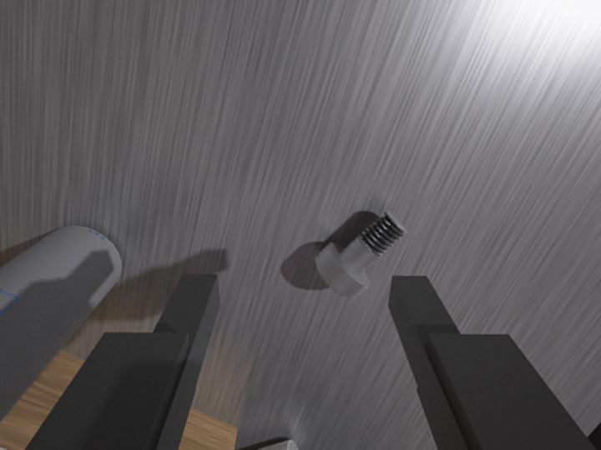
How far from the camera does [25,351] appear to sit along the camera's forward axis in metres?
0.17

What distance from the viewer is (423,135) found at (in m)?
0.23

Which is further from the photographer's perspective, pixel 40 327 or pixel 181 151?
pixel 181 151

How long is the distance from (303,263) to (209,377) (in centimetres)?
13.4

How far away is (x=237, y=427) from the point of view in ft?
1.08

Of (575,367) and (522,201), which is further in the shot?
(575,367)

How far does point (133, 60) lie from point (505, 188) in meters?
0.24

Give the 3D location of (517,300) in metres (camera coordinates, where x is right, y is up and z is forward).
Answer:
(0.164, -0.057, 0.279)

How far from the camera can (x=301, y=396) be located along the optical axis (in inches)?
12.46

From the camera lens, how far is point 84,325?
0.28m

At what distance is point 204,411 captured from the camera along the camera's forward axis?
32.2 cm

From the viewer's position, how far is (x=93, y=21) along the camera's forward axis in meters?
0.20

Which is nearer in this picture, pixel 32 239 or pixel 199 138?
pixel 199 138

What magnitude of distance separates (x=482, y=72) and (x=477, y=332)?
7.61 inches

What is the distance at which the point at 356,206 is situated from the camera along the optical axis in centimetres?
24.7

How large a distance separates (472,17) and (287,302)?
0.708 feet

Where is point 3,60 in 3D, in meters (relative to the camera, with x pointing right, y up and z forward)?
(-0.169, 0.094, 0.210)

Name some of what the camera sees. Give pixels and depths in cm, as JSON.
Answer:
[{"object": "can", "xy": [49, 302], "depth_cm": 18.9}, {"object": "bolt", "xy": [357, 257], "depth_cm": 23.1}]
